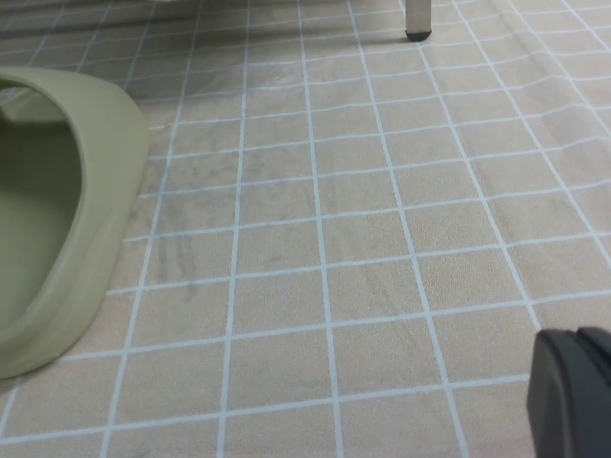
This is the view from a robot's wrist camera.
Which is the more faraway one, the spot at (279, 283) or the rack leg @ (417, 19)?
The rack leg @ (417, 19)
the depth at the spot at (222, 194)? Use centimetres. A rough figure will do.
37 cm
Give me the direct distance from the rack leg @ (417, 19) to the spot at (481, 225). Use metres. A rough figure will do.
0.24 m
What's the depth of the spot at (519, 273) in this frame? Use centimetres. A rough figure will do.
29 cm
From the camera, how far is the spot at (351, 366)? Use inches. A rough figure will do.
10 in
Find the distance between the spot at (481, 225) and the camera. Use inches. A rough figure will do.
12 in
